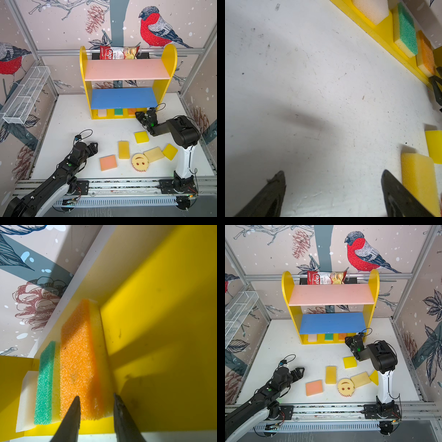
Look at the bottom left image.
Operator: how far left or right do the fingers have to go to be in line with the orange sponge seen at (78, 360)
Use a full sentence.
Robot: The lateral shift required before the jaws line up with the orange sponge seen at (78, 360) is 1.8 centimetres left.
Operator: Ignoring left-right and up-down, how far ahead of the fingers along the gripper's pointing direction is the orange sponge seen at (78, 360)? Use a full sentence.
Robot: The gripper's remaining advance to be level with the orange sponge seen at (78, 360) is 3.9 centimetres.
